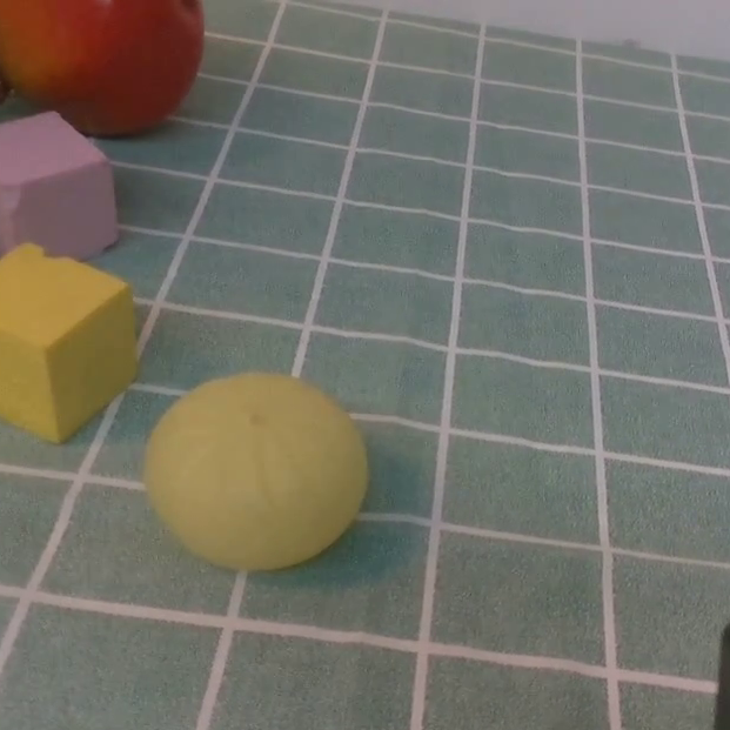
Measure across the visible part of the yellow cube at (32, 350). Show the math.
Real span ≈ 4.8 cm
Edge pixels: (2, 418), (74, 261)
Span in the image = √((74 - 2)² + (418 - 261)²) = 173 px
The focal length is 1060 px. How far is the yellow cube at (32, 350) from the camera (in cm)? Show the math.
Distance = focal length · real span / span in the image = 1060 · 4.8 / 173 = 29.4 cm
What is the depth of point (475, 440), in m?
0.321
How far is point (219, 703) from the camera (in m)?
0.246
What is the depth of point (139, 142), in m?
0.415
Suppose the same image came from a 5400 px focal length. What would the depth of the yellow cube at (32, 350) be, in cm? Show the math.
Distance = focal length · real span / span in the image = 5400 · 4.8 / 173 = 149.8 cm
